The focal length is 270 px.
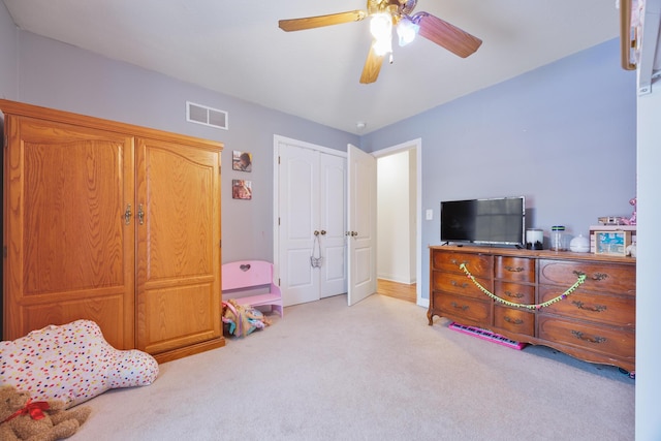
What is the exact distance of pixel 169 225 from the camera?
2037 millimetres

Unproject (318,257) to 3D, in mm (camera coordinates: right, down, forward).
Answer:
(-164, 512, 3715)

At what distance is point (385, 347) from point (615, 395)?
1374 millimetres

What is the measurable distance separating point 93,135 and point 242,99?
1658mm

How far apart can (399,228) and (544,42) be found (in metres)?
3.28

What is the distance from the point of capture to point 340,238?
156 inches

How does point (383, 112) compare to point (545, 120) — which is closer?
point (545, 120)

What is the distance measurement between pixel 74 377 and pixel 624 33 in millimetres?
2831

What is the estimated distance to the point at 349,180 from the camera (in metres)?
3.42

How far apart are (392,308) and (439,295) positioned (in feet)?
2.58

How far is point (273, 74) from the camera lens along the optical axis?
102 inches

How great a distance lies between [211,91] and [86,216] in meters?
1.80

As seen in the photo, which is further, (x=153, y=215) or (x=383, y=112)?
(x=383, y=112)

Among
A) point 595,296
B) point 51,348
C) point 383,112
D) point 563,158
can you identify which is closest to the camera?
point 51,348

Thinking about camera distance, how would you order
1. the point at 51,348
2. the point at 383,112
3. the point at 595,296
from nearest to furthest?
1. the point at 51,348
2. the point at 595,296
3. the point at 383,112

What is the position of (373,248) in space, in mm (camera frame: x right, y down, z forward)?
(628, 409, 3951)

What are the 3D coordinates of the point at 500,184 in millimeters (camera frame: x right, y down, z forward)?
(1716, -365, 2723)

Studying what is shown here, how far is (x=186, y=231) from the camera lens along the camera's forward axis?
211 cm

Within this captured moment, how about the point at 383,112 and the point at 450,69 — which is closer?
the point at 450,69

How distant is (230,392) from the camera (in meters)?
1.63

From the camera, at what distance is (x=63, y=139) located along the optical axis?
1686mm

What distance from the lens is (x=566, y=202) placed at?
2314mm

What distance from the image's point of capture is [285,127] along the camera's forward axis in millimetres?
3461
